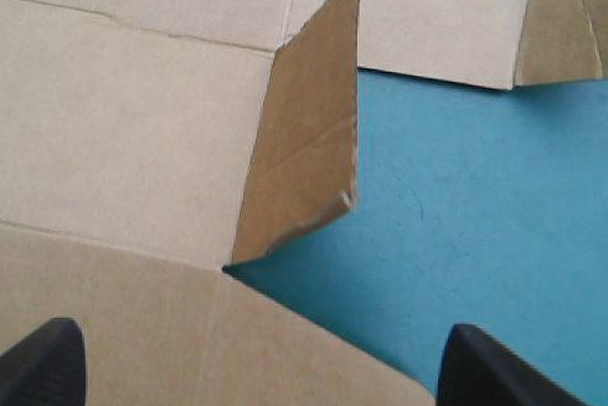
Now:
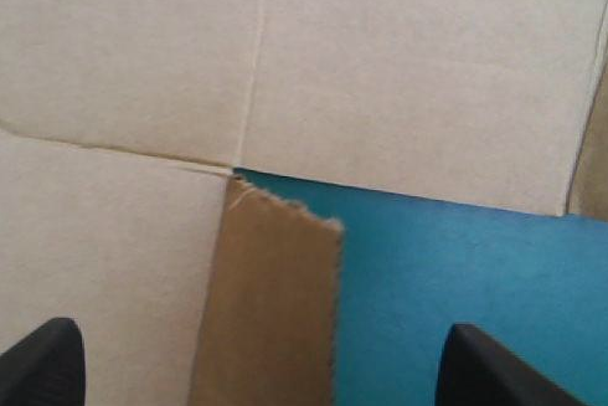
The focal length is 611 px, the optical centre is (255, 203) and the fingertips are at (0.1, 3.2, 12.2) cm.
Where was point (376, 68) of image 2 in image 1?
out of view
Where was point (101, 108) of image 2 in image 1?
[185, 9]
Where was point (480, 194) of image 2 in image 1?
[452, 72]
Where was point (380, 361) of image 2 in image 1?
[383, 205]
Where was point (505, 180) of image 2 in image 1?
[469, 63]
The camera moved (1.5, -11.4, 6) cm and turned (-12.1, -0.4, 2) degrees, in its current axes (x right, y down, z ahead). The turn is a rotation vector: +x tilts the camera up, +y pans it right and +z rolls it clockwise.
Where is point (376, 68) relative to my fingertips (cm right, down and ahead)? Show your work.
In image 1: out of view, so can't triangulate
Depth ≈ 19.0 cm
Right of the camera = (x - centre x) × depth / focal length = (376 - 255) × 19.0 / 611 = 3.8 cm
Down from the camera = (y - centre y) × depth / focal length = (68 - 203) × 19.0 / 611 = -4.2 cm
Offset = (right, down, depth) - fingertips = (3.8, -4.2, 19.0) - (0.1, 3.2, 12.2) = (3.7, -7.4, 6.8) cm
Between the fingers? no
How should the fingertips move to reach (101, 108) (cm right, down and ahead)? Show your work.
In image 1: (185, 9)
Lens distortion: small
Without the rotation = (185, 9) rotated by (12.1, 0.4, -2) degrees = (173, -143)
Shift in y = -143 - 108 = -251 px
Pixels from centre = -143 - 203 = -346 px
Depth = (focal length × move down - pixels from centre × move ahead) / shift = (611 × (-11.4) - (-346) × 6) / (-251) = (-6965.4 - (-2076)) / (-251) = -4889.4 / (-251) = 19.5 cm
Right of the camera = (x - centre x) × depth / focal length = (101 - 255) × 19.5 / 611 = -4.9 cm
Down from the camera = (y - centre y) × depth / focal length = (108 - 203) × 19.5 / 611 = -3.0 cm
Offset = (right, down, depth) - fingertips = (-4.9, -3.0, 19.5) - (0.1, 3.2, 12.2) = (-5.0, -6.2, 7.3) cm
Between the fingers? no
